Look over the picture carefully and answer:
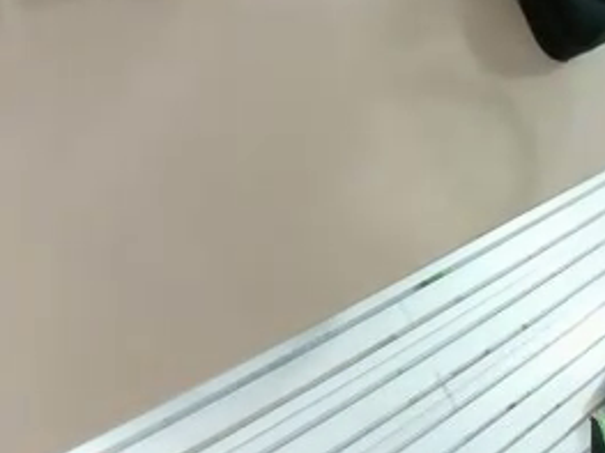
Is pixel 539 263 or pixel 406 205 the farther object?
pixel 539 263

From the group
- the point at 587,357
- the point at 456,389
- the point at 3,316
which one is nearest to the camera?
the point at 3,316

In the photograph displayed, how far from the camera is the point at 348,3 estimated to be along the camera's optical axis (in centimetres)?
68.3

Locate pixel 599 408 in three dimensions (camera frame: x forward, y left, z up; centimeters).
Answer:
(85.0, -31.9, -19.7)

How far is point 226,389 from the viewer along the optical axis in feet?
2.233

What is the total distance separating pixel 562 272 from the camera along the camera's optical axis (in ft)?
2.912

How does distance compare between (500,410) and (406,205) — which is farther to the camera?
(500,410)

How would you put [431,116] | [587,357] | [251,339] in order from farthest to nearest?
[587,357] > [431,116] > [251,339]

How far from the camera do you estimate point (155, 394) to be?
510 mm

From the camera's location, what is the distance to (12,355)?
0.477 m

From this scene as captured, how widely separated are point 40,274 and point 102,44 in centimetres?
17.1

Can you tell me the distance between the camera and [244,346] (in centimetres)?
54.8

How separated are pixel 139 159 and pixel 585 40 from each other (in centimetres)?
43.9

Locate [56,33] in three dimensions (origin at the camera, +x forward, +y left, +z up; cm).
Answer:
(55.3, 17.1, 13.3)

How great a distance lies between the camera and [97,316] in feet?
1.673

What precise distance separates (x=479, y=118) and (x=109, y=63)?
1.061ft

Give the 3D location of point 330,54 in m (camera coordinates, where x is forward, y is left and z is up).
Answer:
(0.655, -0.021, 0.137)

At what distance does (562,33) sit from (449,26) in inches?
4.49

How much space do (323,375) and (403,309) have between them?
11.0 cm

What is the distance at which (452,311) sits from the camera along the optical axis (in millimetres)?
805

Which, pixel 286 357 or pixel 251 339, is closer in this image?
pixel 251 339

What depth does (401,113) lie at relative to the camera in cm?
67.2

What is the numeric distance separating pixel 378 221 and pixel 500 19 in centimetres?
27.0
